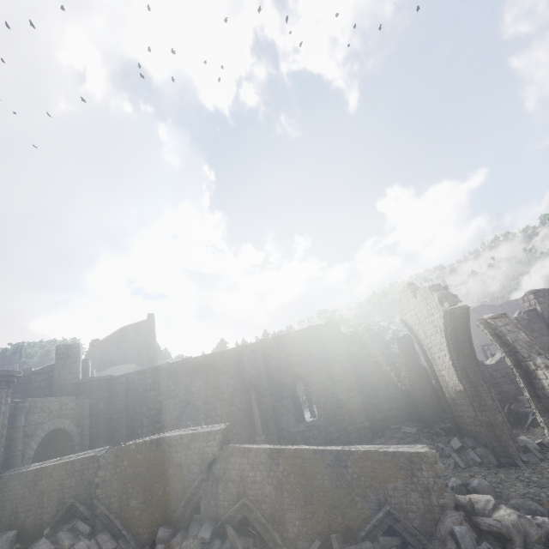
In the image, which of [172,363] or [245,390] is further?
[172,363]

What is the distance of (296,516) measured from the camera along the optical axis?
773 cm

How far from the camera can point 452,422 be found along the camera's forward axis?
42.0 ft

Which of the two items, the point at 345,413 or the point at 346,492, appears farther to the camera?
the point at 345,413

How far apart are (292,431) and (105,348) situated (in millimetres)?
43360

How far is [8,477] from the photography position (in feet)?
33.5

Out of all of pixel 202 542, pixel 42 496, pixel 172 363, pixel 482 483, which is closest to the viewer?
pixel 202 542

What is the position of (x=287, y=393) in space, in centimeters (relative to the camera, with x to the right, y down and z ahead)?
(87, 774, 1788)

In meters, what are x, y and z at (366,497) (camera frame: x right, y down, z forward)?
(2.55, 6.18, 7.59)

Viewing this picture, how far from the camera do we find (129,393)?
18938 mm

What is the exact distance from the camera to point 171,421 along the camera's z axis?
17891mm

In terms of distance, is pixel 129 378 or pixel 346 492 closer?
pixel 346 492

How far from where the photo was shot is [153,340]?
52.0 m

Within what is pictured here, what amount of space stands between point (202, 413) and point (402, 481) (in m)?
13.6

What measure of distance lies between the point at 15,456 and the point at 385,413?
61.9 ft

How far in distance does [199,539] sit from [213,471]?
5.08 feet

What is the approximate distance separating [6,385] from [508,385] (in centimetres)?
2670

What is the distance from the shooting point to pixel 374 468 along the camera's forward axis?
7762 millimetres

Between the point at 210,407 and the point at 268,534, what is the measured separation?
1113 centimetres

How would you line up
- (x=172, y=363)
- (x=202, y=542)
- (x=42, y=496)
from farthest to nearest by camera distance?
1. (x=172, y=363)
2. (x=42, y=496)
3. (x=202, y=542)

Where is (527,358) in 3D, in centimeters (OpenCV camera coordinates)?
(733, 244, 794)

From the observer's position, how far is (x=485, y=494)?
7.95 metres

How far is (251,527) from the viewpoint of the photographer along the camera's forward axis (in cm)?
809
